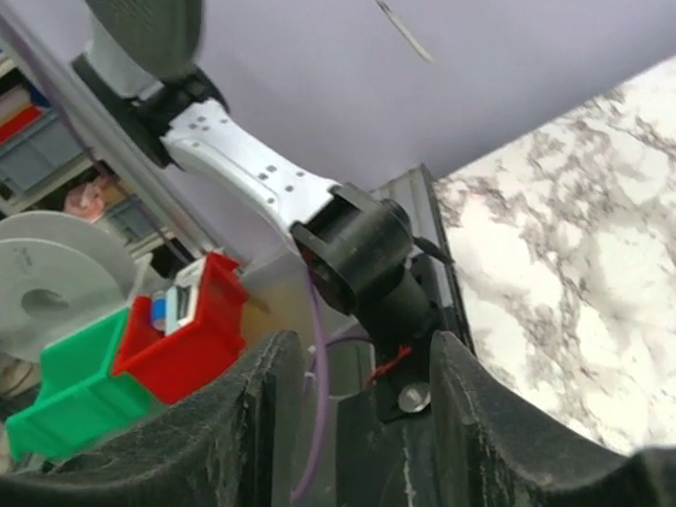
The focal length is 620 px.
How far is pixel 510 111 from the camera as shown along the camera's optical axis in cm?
74.5

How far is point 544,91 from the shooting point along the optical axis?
728 mm

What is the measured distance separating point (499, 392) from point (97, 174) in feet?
7.79

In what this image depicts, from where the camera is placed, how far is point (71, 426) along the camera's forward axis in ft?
2.39

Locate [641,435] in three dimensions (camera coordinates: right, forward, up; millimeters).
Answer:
(189, 365, -113)

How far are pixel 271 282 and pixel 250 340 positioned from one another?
102 mm

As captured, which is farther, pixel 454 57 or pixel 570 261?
pixel 454 57

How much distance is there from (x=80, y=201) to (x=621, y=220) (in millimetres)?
2147

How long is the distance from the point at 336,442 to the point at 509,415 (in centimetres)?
44.4

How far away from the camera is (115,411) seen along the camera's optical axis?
72.0 centimetres

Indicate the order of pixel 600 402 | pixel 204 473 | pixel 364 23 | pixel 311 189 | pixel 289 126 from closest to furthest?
pixel 204 473 < pixel 600 402 < pixel 311 189 < pixel 364 23 < pixel 289 126

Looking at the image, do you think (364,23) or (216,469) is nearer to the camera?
(216,469)

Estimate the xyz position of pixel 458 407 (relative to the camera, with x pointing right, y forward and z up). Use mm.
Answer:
(19, 97, -25)

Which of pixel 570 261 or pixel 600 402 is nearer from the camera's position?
pixel 600 402

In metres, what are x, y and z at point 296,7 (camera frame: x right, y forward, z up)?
(-0.044, 0.689, 0.272)

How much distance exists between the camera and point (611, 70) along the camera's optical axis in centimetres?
71.1

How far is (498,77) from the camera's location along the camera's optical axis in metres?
0.72

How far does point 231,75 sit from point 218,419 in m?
0.69

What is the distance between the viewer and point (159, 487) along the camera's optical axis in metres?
0.06

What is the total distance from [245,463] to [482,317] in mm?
452

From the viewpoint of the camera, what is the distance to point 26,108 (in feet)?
6.92

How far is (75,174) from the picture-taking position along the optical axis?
7.378 ft

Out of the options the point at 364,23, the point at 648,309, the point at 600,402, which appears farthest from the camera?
the point at 364,23
